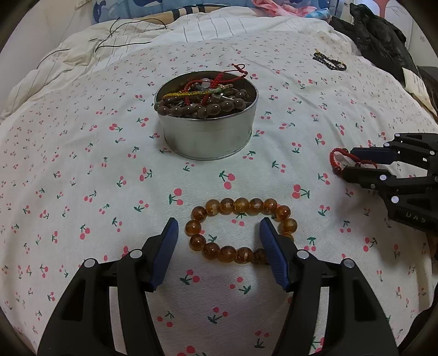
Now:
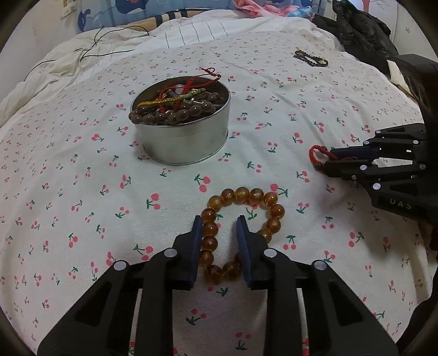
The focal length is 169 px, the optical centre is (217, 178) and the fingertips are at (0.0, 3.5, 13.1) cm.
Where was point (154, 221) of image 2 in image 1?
[176, 217]
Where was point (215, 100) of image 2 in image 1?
[243, 97]
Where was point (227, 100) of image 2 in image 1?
[254, 97]
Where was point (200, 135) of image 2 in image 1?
[226, 131]
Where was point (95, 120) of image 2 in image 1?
[112, 110]
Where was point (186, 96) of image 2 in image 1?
[215, 90]
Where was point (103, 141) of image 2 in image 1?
[122, 132]
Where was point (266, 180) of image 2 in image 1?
[289, 181]
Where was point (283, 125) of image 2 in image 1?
[305, 127]
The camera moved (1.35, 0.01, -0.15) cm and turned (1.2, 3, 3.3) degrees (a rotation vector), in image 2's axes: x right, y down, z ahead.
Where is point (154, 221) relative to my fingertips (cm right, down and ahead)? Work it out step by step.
In image 1: (176, 217)
Lens distortion: too large to triangulate
Depth by eye ≈ 12.4 cm
Right of the camera ≈ -5.0 cm
Down from the camera ≈ 3.4 cm
From the fingertips = (right, down, depth) - fingertips = (-5.0, 3.4, 12.4) - (0.0, 3.5, 13.1) = (-5.0, -0.1, -0.7) cm
Would the fingertips close on that exact spot? maybe
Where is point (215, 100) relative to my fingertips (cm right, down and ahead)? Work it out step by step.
In image 1: (243, 97)
Lens distortion: too large to triangulate
Depth by eye ≈ 14.1 cm
Right of the camera ≈ -0.3 cm
Down from the camera ≈ -7.0 cm
From the fingertips = (right, down, depth) - fingertips = (-0.3, -7.0, 14.1) - (0.0, 3.5, 13.1) = (-0.3, -10.5, 1.0) cm
Would the fingertips close on that exact spot? no
